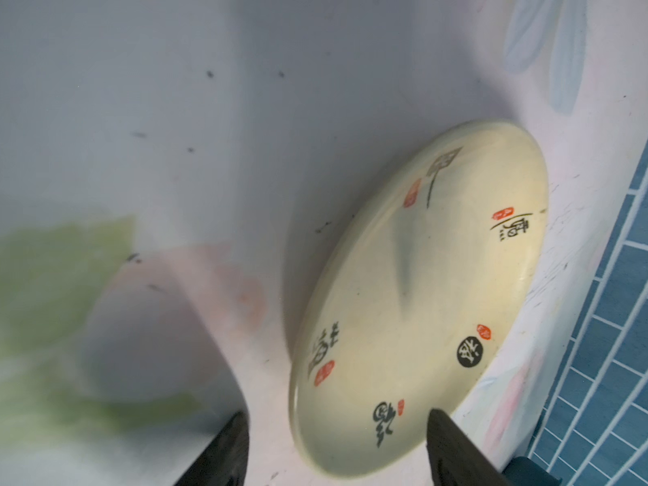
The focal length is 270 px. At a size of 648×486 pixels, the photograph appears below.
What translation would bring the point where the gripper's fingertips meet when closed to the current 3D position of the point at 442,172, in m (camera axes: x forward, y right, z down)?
(0.007, 0.038, -0.080)

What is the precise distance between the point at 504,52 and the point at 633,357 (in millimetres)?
488

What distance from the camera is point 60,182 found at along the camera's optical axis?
0.054 metres

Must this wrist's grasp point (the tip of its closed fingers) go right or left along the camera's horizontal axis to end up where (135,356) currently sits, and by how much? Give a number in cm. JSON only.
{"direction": "left", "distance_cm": 5.2}

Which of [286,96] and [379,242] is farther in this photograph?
[379,242]

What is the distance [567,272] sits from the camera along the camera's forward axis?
11.38 inches

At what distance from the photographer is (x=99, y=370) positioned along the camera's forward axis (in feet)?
0.215

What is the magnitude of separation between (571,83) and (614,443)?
0.617 meters

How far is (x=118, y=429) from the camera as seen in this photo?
0.071 meters

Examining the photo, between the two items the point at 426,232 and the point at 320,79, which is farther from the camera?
the point at 426,232

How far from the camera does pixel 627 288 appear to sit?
1.089ft

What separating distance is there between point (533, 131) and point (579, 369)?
0.496m

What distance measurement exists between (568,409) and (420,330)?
1.981ft

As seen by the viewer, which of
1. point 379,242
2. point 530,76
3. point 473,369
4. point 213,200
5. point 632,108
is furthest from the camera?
point 632,108

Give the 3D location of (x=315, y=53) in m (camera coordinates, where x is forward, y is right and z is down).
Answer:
(0.071, -0.002, -0.044)

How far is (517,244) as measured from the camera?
0.480 feet

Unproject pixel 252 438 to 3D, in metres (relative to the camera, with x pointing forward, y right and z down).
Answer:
(0.099, -0.026, 0.068)

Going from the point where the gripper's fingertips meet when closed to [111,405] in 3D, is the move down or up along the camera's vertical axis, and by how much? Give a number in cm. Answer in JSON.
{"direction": "up", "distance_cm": 1.8}

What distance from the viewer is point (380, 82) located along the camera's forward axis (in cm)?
8.3

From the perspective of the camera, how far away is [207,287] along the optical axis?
7.3 centimetres

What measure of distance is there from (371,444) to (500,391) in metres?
0.260

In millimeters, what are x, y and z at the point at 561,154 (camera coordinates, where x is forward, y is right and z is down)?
(170, 153, -53)

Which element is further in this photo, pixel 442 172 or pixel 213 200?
pixel 442 172

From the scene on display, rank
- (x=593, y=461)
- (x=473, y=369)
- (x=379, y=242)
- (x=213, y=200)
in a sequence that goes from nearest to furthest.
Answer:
(x=213, y=200), (x=379, y=242), (x=473, y=369), (x=593, y=461)

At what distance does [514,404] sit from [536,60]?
0.413 metres

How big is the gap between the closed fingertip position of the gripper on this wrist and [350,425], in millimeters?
31

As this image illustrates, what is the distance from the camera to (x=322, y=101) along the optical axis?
7.5cm
